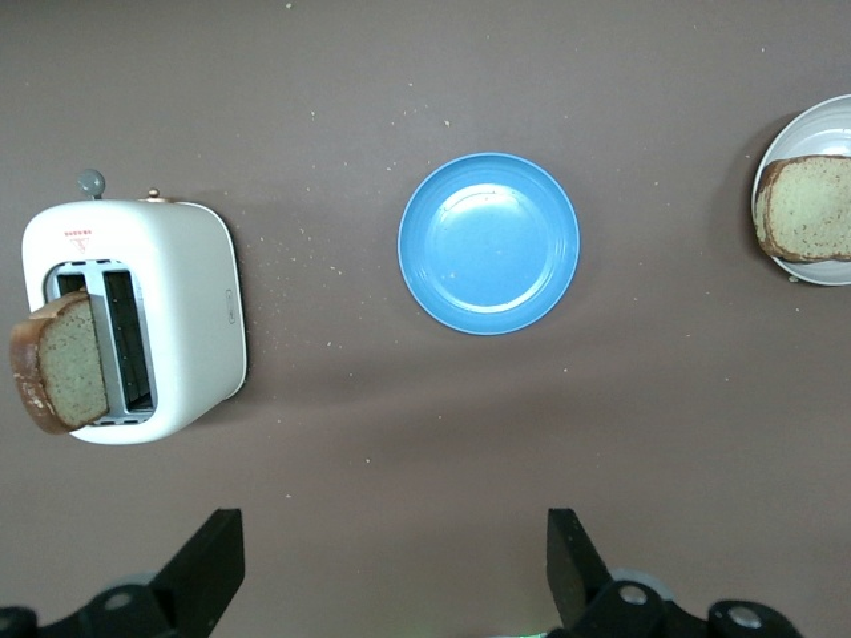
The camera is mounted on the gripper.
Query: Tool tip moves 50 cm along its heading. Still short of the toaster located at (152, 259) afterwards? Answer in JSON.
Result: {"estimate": false}
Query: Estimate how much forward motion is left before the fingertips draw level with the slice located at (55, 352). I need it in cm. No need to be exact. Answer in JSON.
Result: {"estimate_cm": 24}
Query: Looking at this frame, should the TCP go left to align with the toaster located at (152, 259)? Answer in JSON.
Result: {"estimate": true}
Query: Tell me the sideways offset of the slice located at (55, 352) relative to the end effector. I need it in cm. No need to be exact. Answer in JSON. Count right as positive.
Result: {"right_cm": -29}
